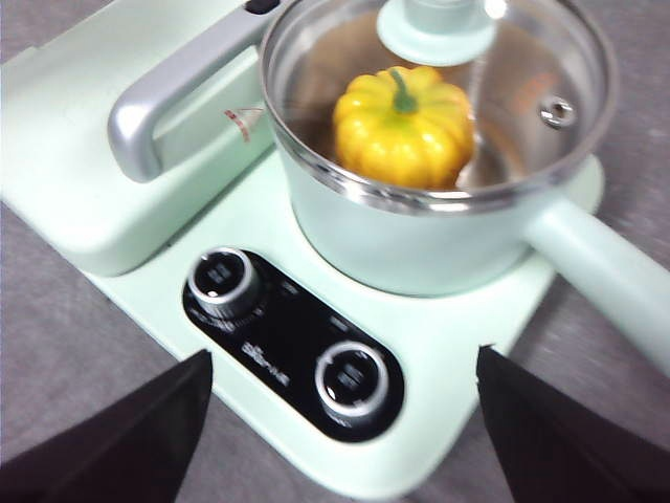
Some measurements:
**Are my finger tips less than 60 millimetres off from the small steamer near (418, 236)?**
no

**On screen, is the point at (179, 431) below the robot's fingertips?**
Yes.

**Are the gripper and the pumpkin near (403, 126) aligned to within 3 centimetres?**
no

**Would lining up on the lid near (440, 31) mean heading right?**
yes

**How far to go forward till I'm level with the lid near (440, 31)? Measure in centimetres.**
About 10.8 centimetres, forward only.

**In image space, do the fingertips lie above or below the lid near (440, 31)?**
In the picture, the fingertips are below the lid near (440, 31).

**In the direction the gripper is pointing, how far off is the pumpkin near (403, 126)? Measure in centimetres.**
15.3 centimetres or so.

